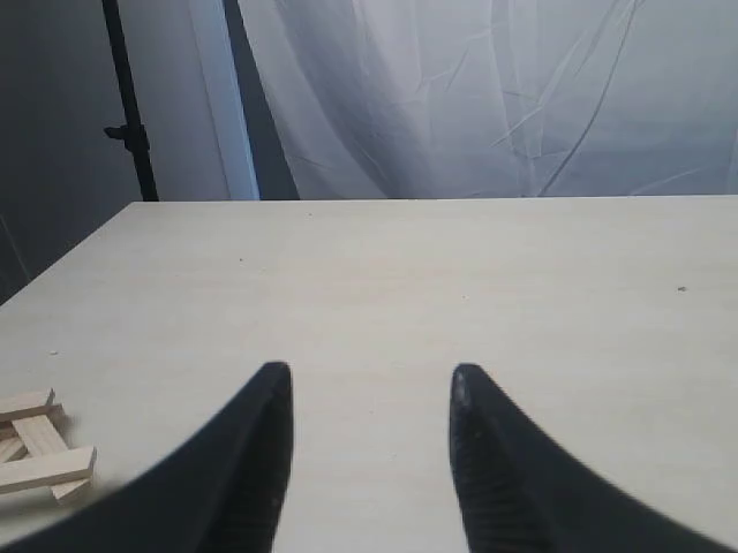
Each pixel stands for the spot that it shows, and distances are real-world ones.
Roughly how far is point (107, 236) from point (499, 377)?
0.484 metres

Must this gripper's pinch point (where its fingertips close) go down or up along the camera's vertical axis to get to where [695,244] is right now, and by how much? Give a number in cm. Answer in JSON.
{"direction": "up", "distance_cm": 3.7}

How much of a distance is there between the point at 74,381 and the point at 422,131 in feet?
1.839

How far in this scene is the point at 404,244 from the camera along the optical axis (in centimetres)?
59.4

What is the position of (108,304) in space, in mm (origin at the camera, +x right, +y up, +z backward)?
(-238, -50, -527)

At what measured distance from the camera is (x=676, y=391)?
38.1 cm

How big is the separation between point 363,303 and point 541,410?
18.2 cm

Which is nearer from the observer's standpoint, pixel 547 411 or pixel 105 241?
pixel 547 411

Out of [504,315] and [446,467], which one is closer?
[446,467]

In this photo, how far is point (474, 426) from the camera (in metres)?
0.096

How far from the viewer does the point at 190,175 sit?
110.4 centimetres

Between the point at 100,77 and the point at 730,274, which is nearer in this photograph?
the point at 730,274

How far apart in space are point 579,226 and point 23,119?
1.006 m

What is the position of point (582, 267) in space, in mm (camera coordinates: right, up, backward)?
(200, -16, -528)

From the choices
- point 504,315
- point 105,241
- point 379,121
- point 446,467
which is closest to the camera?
point 446,467

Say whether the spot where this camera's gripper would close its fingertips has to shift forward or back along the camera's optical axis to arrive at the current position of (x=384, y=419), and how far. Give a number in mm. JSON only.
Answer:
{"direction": "forward", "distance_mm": 256}

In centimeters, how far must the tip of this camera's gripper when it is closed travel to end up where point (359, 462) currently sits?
24.7

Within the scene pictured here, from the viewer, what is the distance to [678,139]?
74.8cm

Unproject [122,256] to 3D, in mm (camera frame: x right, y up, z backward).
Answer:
(-263, -6, -614)

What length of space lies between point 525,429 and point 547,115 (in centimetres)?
73.9

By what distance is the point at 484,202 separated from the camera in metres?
0.679

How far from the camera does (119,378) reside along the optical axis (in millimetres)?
432

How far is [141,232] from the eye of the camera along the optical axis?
66.9cm

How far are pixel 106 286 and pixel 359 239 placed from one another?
0.840 feet

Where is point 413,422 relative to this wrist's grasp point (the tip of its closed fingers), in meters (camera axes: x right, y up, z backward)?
(0.029, -0.081, -0.253)

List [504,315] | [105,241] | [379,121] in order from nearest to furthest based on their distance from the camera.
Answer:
[504,315]
[105,241]
[379,121]

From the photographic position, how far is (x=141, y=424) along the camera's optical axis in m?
0.389
